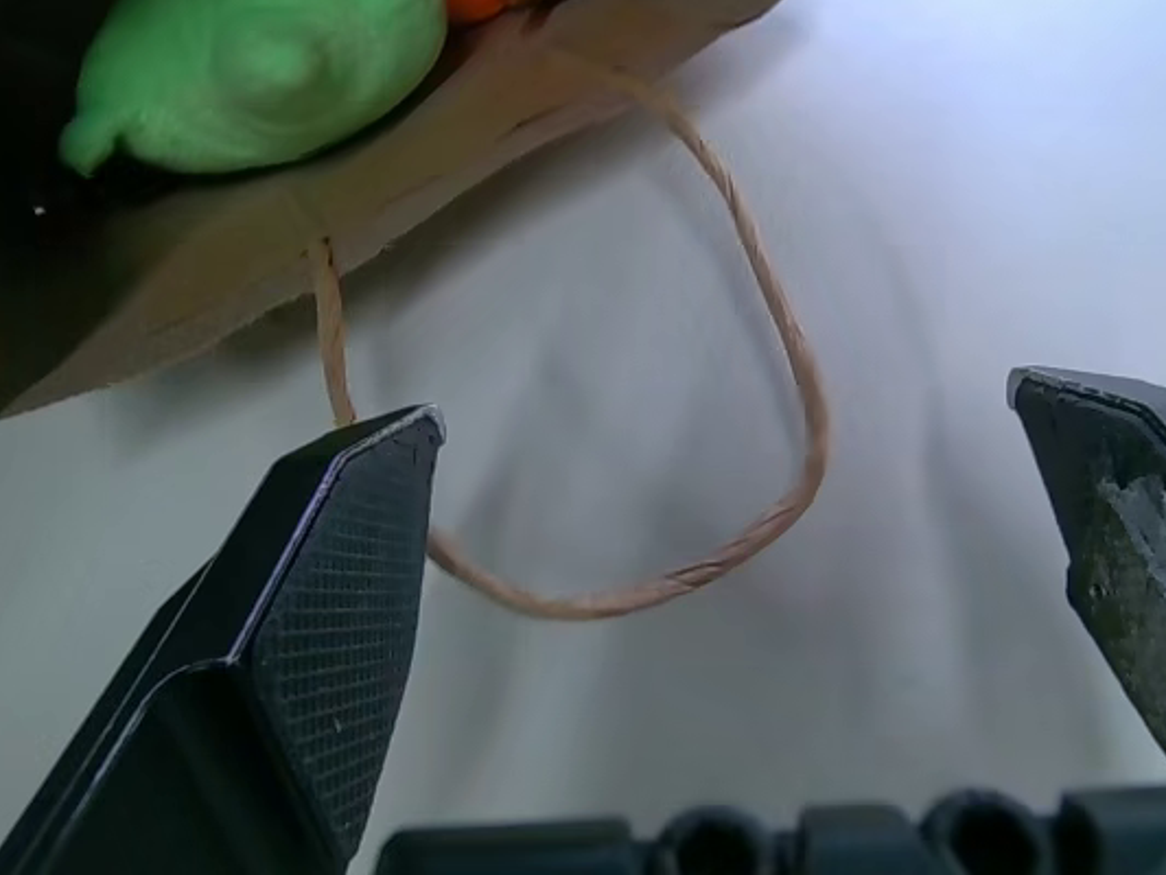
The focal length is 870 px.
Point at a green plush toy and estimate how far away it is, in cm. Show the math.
Position in the image: (278, 31)
Edge pixels: (82, 70), (443, 13)
Apparent span = √((443 − 82)² + (70 − 13)²) = 365 px
Actual span ≈ 8.0 cm
Distance from the camera = focal length × actual span / apparent span = 870 × 8.0 / 365 = 19.1 cm
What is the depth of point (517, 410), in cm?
16.3
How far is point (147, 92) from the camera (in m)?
0.184
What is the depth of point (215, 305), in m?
0.165
